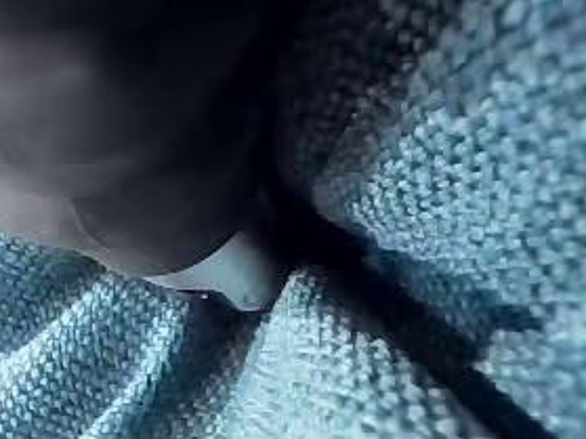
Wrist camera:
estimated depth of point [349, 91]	2.5 inches
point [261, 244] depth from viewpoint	3.0 inches
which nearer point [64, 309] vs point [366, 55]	point [366, 55]
